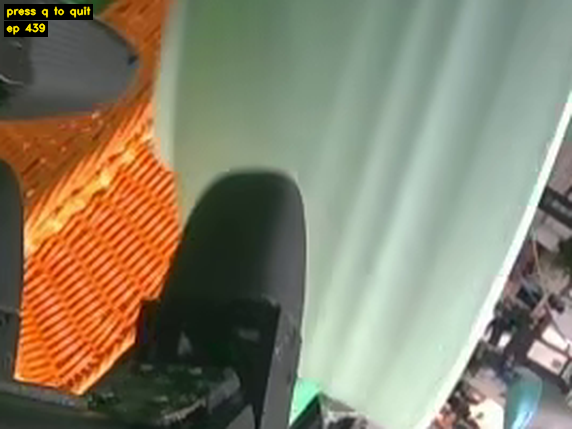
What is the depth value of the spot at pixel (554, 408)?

140.7 centimetres

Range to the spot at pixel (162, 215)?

53.4 centimetres

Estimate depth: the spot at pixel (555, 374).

122.8 centimetres

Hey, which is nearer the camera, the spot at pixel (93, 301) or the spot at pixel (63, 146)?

the spot at pixel (63, 146)

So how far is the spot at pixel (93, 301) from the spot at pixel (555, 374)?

89.1 centimetres

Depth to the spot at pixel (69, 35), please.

13.1 centimetres

